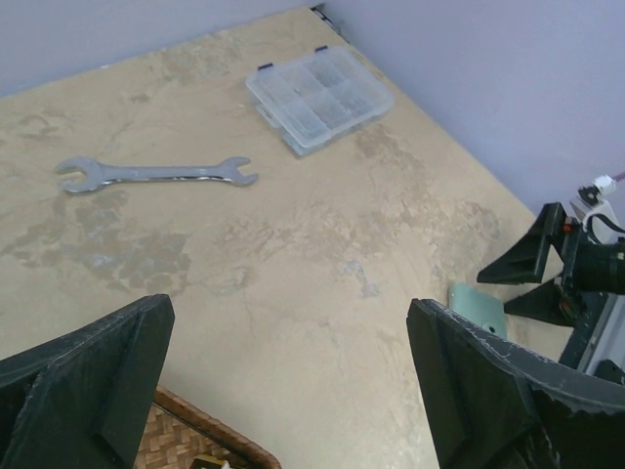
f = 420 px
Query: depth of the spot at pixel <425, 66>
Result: I'd estimate 756 millimetres.
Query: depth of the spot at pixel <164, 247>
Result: I'd estimate 466 millimetres.
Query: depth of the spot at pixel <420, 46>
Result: I'd estimate 743 millimetres.
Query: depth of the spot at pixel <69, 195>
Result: I'd estimate 460 millimetres.
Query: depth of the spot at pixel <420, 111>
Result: I'd estimate 749 millimetres.
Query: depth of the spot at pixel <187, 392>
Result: I'd estimate 400 millimetres.
